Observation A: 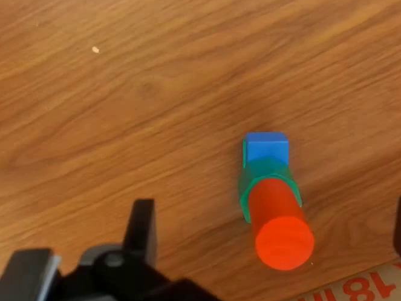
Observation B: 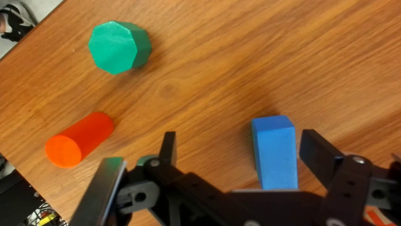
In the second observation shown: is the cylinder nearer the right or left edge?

left

